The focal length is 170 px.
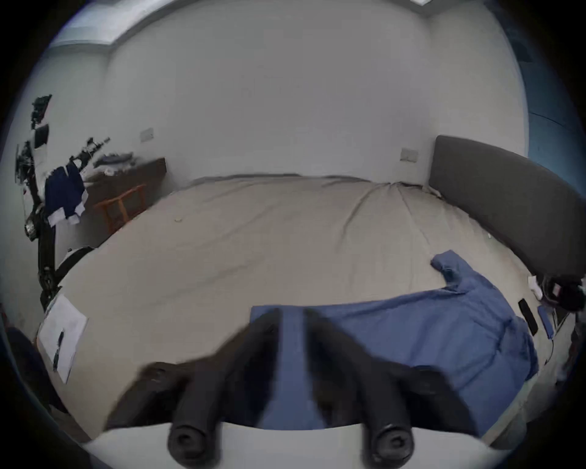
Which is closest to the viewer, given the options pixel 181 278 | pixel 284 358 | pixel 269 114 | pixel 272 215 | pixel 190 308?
pixel 284 358

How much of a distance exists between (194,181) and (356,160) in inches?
49.58

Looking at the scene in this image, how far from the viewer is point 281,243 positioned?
1.519 feet

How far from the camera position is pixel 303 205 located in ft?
2.28

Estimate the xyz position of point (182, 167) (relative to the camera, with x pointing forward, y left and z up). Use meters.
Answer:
(1.173, 0.915, 0.558)

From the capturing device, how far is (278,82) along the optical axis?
87.2cm

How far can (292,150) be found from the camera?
3.732ft

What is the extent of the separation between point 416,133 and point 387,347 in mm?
1501

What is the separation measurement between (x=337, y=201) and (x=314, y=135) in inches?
25.08

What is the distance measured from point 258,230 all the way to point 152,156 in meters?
1.44

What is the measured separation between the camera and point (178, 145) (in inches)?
42.14

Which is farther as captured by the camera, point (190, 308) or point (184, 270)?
point (184, 270)

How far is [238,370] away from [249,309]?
25.1 cm

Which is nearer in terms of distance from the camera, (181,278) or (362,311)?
(362,311)

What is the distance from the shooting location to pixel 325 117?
1.00 metres

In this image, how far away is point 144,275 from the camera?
0.33 metres

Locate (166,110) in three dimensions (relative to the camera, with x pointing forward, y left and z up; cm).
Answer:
(90.1, 101.9, 100.1)

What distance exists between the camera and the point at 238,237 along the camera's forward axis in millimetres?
490

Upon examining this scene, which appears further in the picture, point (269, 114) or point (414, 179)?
point (414, 179)

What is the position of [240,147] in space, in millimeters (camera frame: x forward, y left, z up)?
(1117, 382, 638)

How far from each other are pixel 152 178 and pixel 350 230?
143.6cm

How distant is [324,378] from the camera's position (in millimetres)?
62

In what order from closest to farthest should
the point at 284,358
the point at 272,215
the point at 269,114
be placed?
the point at 284,358 < the point at 272,215 < the point at 269,114
